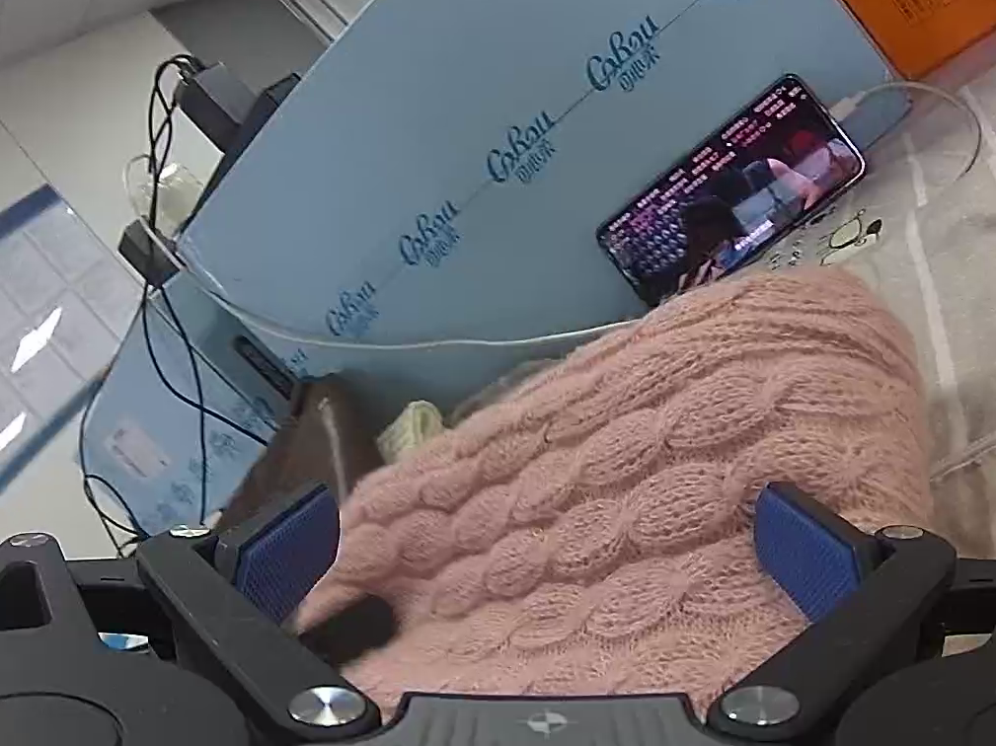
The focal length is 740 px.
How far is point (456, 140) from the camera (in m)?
0.448
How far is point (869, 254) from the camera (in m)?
0.293
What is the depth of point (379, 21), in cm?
42.6
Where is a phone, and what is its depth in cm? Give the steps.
Position in the image: (777, 165)
Endpoints: (630, 283), (832, 118)
Size in pixels = sqrt((832 - 630)^2 + (283 - 118)^2) = 261 px
Actual size: about 15.7 cm
Depth = focal length * actual size / size in pixels = 740 * 15.7 / 261 = 44.5 cm
